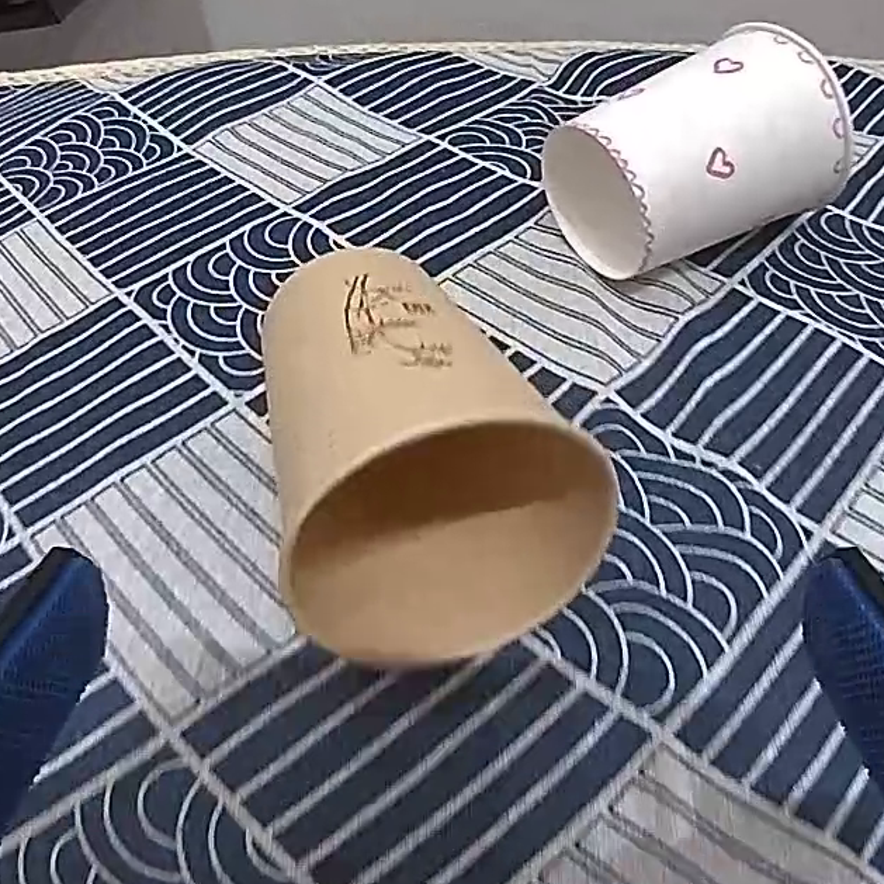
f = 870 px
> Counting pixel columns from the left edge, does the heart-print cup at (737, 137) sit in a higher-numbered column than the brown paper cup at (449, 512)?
yes
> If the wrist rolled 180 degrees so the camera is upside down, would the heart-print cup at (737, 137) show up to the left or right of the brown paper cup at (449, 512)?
left
